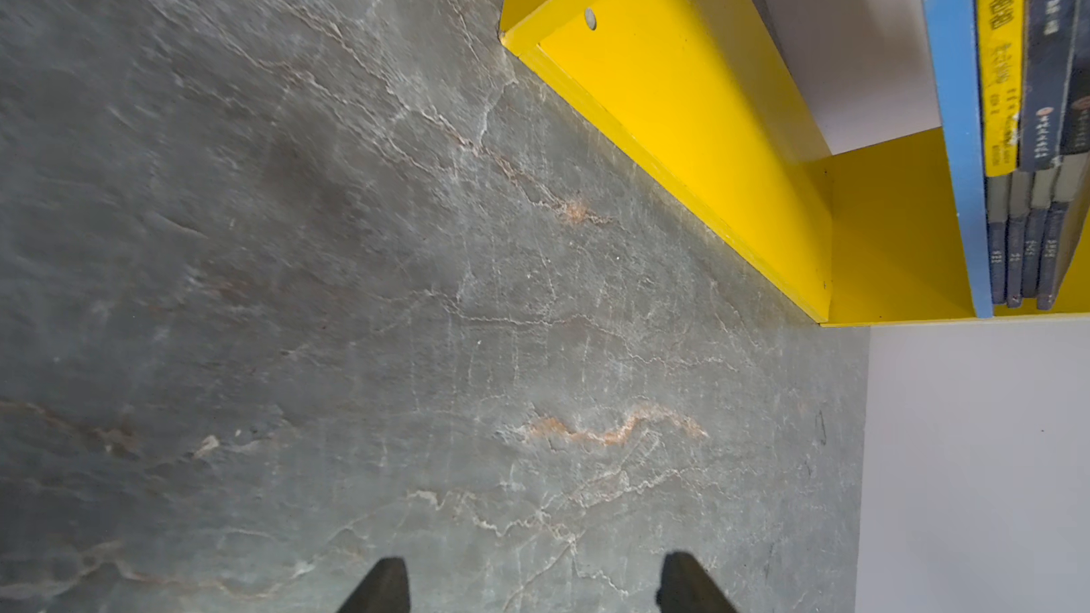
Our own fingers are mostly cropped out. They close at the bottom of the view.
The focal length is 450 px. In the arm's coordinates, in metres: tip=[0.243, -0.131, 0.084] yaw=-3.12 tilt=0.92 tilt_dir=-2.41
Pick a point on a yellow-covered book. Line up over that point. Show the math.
Yellow-covered book: at (1004, 95)
Spot straight below the gripper: (358, 508)
Error right in the picture ≈ 0.199 m
Error up in the picture ≈ 0.148 m
Picture right, in the arm's axes = (cos(yaw), sin(yaw)) = (cos(-3.12), sin(-3.12)) = (-1.000, -0.022)
Picture up, in the arm's axes = (-sin(yaw), cos(yaw)) = (0.022, -1.000)
Move = error right * picture right + error up * picture up = 0.199 * (-1.000, -0.022) + 0.148 * (0.022, -1.000) = (-0.196, -0.152) m
Goal = tip + move = (0.243, -0.131) + (-0.196, -0.152) = (0.047, -0.283) m
Distance to move = sqrt((-0.196)^2 + (-0.152)^2) = 0.248 m
Lined up to begin with (within 0.02 m)? 0.248 >= 0.02, so no
